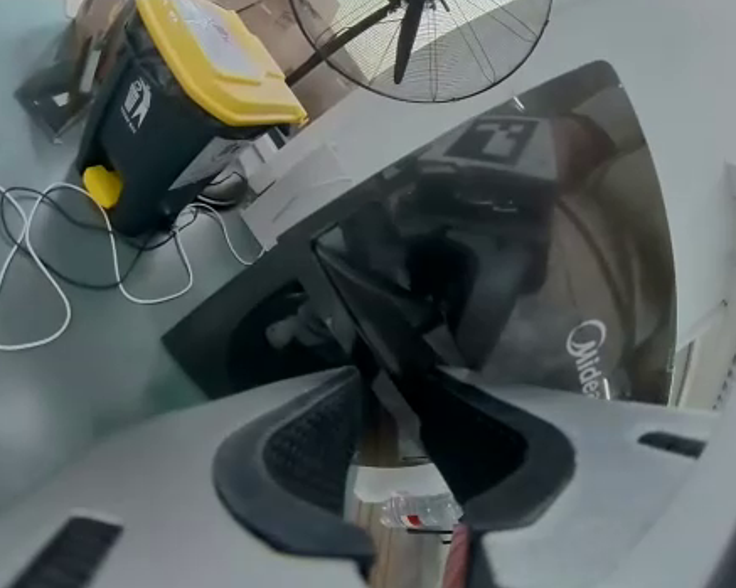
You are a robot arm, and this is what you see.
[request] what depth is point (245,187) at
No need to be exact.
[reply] 40in.
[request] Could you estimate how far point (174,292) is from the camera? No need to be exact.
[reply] 26in.
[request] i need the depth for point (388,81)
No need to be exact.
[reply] 23in.
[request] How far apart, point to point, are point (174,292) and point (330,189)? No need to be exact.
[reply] 24in.
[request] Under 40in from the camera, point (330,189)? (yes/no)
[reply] Yes.
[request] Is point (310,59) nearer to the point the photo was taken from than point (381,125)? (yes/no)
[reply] Yes.
